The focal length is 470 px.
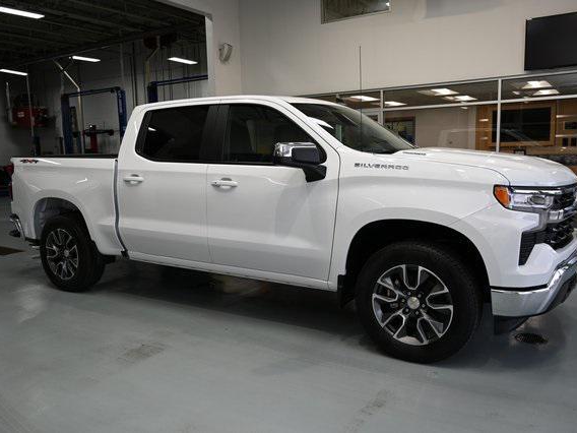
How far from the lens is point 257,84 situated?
1143 cm

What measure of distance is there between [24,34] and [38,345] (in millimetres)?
15844

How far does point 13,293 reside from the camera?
4.86 meters

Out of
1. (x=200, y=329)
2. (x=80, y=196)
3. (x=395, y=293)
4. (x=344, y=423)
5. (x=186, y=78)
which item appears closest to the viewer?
(x=344, y=423)

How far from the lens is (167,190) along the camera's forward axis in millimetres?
3951

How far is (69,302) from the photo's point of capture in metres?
4.51

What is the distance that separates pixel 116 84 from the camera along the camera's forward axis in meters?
18.1

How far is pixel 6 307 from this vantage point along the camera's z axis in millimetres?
4410

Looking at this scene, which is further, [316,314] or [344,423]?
[316,314]

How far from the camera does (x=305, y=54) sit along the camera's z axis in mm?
10703

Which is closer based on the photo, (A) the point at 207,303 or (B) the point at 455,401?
(B) the point at 455,401

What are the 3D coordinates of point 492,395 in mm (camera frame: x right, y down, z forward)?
(1163, 1023, 2684)

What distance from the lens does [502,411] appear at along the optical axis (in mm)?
2525

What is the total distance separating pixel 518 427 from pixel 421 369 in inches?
28.4

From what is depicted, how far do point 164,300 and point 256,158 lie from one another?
182 centimetres

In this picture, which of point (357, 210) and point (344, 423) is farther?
point (357, 210)

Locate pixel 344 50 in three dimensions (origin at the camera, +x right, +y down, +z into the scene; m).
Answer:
(1.22, -3.60, 10.18)

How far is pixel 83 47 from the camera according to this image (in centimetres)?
1680

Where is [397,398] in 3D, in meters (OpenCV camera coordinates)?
(0.62, 1.03, 2.66)

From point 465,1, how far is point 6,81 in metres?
21.4

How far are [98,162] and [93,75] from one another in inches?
648

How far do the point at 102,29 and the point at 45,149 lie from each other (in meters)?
8.41

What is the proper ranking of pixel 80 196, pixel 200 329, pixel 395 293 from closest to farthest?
pixel 395 293 → pixel 200 329 → pixel 80 196
